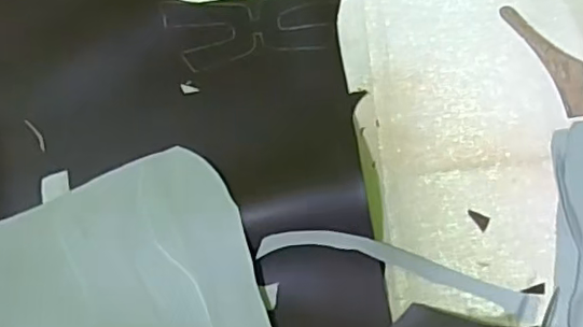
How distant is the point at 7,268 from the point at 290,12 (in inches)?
15.91

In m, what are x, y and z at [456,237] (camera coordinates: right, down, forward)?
(0.169, 0.075, 0.679)

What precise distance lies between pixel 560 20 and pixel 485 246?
0.28 metres

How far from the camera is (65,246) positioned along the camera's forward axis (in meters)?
0.66

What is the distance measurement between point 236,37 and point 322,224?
23.6 centimetres

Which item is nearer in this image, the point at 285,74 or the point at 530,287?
the point at 530,287

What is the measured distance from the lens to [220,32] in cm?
74.3

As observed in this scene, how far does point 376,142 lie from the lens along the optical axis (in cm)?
71.3

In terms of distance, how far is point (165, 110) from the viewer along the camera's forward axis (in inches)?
28.34

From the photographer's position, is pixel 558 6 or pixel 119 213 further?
pixel 558 6

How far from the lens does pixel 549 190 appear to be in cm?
68.7

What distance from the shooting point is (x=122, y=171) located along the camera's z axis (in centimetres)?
69.4

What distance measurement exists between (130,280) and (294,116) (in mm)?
241

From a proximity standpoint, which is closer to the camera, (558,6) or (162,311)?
(162,311)

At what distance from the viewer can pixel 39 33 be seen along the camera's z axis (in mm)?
742

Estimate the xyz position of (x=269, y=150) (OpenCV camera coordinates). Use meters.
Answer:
(-0.023, -0.015, 0.713)

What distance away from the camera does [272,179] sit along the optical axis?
70.1 cm

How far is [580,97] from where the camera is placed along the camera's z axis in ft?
2.34

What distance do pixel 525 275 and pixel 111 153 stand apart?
1.464 ft

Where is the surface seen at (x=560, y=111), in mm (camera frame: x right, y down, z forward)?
(293, -57, 711)

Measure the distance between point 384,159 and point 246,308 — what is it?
0.698 feet
